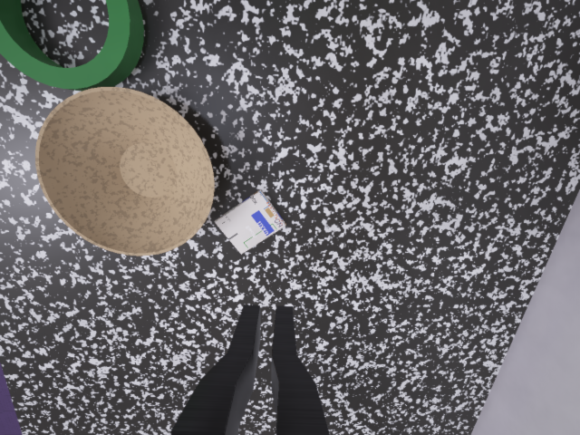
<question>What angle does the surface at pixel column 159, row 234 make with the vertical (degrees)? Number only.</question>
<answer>43</answer>
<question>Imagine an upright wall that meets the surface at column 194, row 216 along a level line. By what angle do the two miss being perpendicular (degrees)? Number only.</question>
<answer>50</answer>
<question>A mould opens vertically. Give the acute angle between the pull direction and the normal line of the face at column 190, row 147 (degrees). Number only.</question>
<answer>46</answer>
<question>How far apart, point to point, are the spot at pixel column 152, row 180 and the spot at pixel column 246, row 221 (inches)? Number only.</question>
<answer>3.8</answer>
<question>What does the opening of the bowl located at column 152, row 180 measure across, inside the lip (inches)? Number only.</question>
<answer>5.1</answer>
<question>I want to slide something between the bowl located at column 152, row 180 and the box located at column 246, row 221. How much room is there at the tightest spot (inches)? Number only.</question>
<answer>1.1</answer>
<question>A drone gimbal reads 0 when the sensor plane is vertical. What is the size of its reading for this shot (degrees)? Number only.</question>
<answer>70</answer>
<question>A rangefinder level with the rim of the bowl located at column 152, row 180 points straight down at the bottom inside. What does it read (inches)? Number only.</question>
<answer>1.6</answer>
